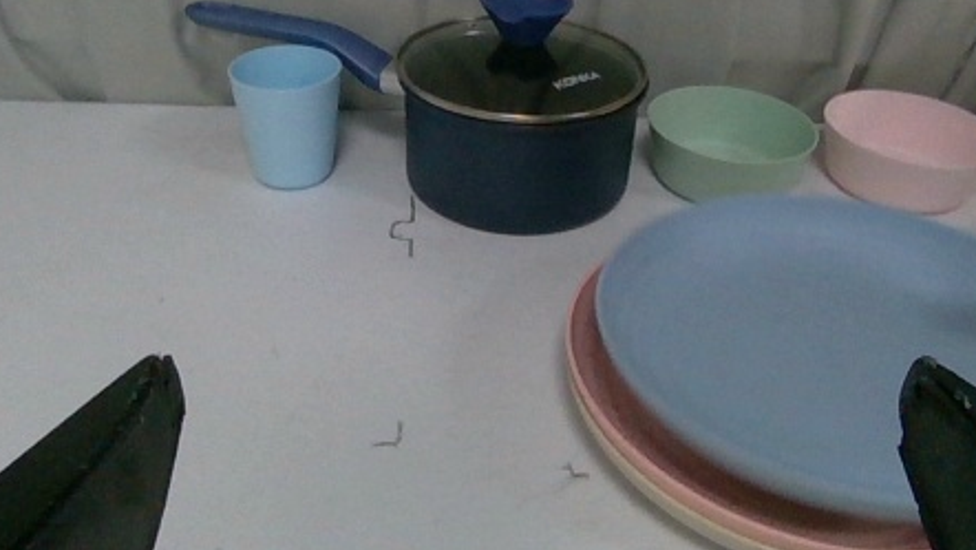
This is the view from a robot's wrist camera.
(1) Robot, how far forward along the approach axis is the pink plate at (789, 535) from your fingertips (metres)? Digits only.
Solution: 0.15
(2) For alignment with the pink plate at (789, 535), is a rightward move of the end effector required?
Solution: Yes.
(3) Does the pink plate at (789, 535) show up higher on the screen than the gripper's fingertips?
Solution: No.
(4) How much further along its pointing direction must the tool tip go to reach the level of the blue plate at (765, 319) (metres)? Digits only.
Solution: 0.28
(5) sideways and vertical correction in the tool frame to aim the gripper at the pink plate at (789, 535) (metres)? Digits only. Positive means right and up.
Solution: [0.13, -0.23]
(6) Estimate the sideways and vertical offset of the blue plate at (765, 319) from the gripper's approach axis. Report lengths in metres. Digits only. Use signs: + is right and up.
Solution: [0.16, -0.22]
